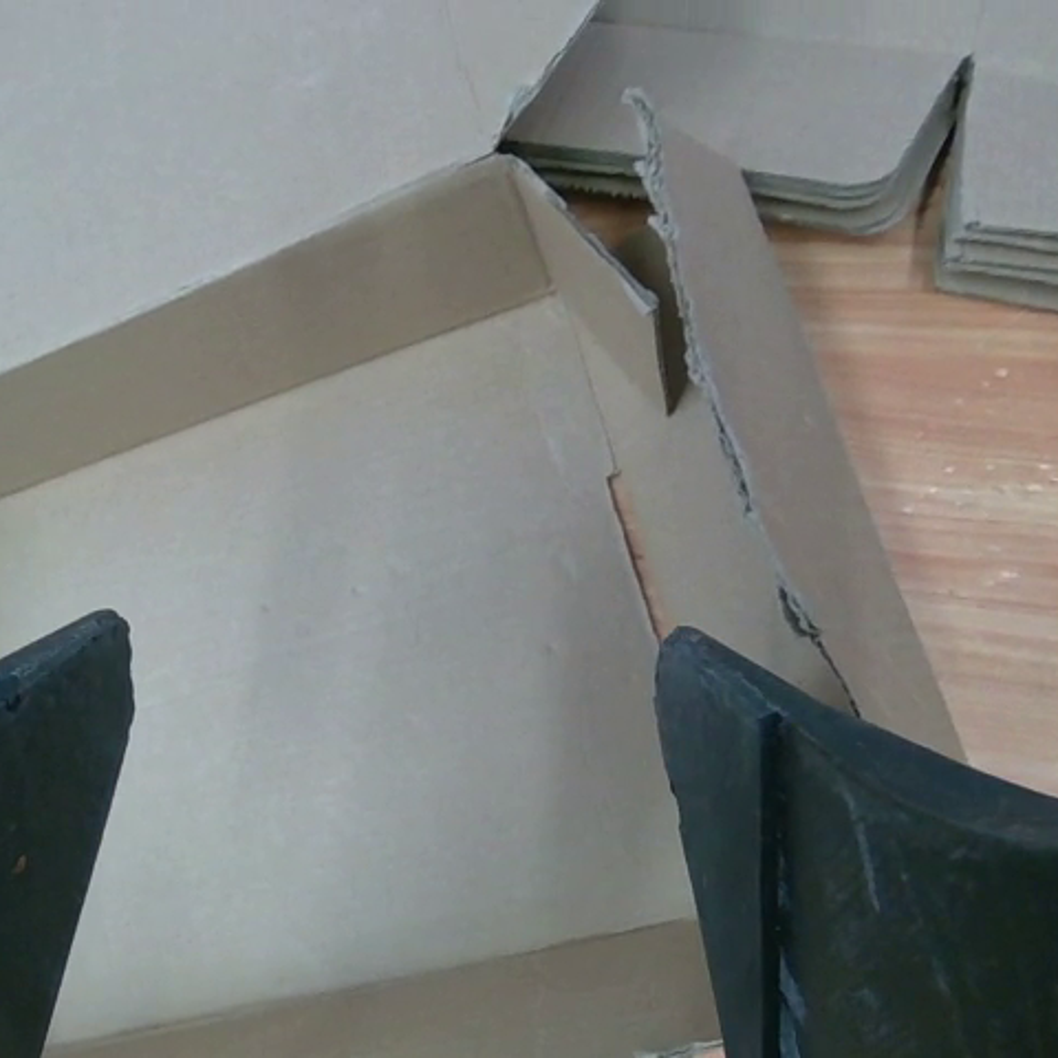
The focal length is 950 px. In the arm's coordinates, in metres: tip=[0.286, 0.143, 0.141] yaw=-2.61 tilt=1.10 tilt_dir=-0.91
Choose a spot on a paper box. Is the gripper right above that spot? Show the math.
Paper box: pixel (91, 298)
Spot straight below the gripper: (526, 675)
Offset right in the picture ≈ -0.108 m
Offset up in the picture ≈ 0.102 m
Picture right, in the arm's axes = (cos(yaw), sin(yaw)) = (cos(-2.61), sin(-2.61)) = (-0.862, -0.507)
Picture up, in the arm's axes = (-sin(yaw), cos(yaw)) = (0.507, -0.862)
Move = offset right × picture right + offset up × picture up = -0.108 × (-0.862, -0.507) + 0.102 × (0.507, -0.862) = (0.145, -0.033) m
Target = tip + move = (0.286, 0.143) + (0.145, -0.033) = (0.431, 0.110) m
Length of the move = √(0.145² + (-0.033)²) = 0.149 m
Lined up (within 0.02 m)? 0.149 ≥ 0.02, so no
